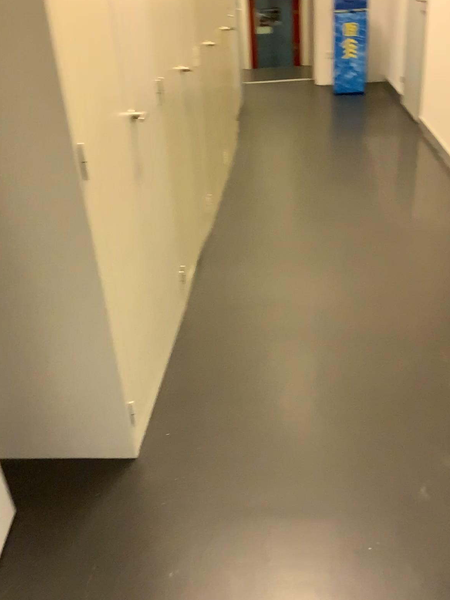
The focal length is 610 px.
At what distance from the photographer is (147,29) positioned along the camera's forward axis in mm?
2254

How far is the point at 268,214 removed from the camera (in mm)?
3876

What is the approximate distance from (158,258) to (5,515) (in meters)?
1.06

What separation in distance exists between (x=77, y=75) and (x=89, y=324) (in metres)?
0.66

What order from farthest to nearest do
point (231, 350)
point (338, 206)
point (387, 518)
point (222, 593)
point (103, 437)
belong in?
point (338, 206) > point (231, 350) > point (103, 437) > point (387, 518) > point (222, 593)

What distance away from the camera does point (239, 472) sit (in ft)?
6.17

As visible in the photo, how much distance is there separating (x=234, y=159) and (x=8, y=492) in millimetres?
3671

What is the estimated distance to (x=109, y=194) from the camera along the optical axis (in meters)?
1.79

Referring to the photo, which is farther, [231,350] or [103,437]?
[231,350]

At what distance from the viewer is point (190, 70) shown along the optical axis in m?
3.18

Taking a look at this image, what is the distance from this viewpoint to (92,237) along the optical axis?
1641 mm

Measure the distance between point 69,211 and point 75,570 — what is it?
0.93m

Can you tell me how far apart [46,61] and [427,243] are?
7.92 feet

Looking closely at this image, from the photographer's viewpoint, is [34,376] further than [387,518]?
Yes

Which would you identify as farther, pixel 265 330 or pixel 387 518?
pixel 265 330

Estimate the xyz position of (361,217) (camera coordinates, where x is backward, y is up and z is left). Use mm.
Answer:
(-3720, 500, -829)

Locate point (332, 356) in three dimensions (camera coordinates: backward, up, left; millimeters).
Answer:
(-2395, -222, -422)

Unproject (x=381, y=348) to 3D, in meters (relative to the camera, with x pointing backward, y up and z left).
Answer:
(-2.42, -0.19, -0.62)

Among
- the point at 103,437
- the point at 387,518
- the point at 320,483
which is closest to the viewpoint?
the point at 387,518

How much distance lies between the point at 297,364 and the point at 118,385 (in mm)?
787

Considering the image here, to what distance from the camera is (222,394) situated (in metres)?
2.24

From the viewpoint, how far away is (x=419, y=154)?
191 inches

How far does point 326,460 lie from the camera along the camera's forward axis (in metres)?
1.89
